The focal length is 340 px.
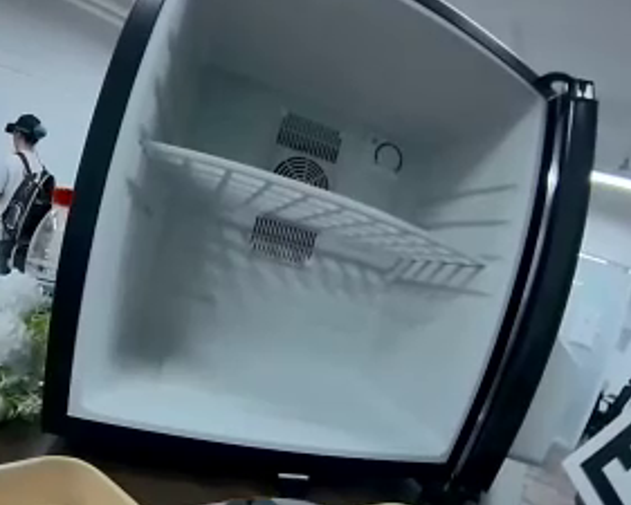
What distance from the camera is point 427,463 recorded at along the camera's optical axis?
321 millimetres

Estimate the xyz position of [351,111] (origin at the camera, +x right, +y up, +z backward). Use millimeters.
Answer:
(55, 206, -503)

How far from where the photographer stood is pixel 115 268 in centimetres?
24.7

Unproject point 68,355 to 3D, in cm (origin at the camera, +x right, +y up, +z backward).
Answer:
(-17.8, -6.9, -19.8)

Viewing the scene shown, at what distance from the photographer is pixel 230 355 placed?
1.447 ft

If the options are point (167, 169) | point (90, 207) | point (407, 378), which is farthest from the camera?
point (407, 378)

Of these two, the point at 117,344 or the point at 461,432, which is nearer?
the point at 117,344

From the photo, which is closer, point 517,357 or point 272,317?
point 517,357

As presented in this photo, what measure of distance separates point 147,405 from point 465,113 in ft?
1.611

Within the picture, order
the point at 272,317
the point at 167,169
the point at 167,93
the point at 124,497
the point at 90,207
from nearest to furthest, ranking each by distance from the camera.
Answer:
1. the point at 124,497
2. the point at 90,207
3. the point at 167,93
4. the point at 167,169
5. the point at 272,317

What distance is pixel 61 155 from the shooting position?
2.568 metres

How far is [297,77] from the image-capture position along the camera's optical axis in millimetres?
457

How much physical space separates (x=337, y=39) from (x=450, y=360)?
0.378 meters

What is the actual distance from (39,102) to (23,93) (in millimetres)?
160

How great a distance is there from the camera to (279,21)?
34.9cm

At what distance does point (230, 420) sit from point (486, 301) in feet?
0.965

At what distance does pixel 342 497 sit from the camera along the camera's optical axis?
27.9 cm

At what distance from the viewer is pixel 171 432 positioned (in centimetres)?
22.5

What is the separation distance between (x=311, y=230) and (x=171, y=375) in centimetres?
27.8

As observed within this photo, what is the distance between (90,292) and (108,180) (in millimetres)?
81

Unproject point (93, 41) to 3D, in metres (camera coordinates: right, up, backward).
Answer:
(-1.928, 2.095, -2.641)

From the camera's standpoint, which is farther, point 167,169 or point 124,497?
point 167,169

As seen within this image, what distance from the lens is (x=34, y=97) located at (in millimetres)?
2326
